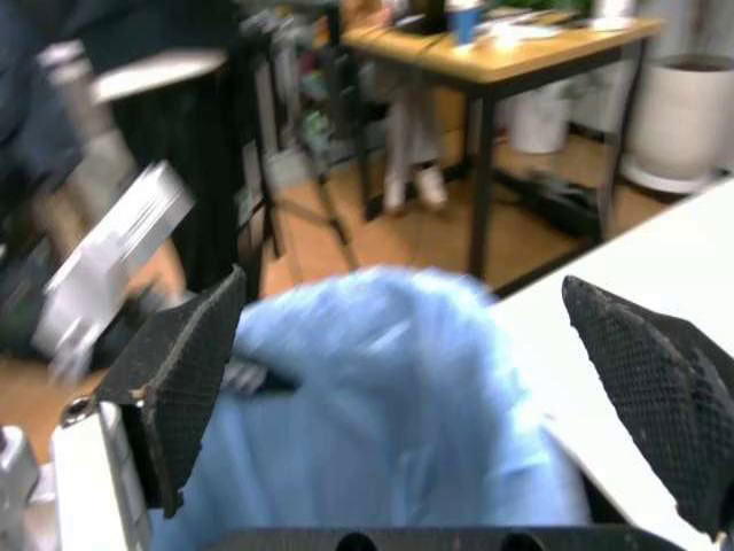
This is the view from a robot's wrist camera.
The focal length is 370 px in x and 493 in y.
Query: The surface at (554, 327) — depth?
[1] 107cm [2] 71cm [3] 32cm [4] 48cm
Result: 3
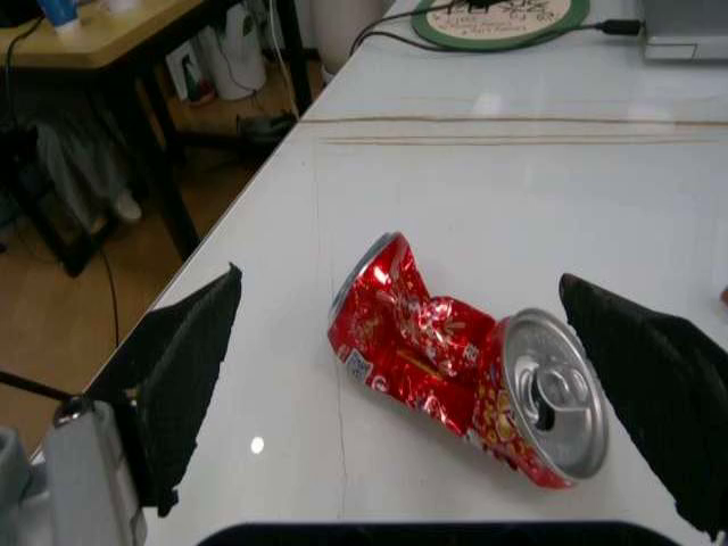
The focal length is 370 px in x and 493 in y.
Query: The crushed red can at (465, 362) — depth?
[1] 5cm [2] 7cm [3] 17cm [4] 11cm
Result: 3
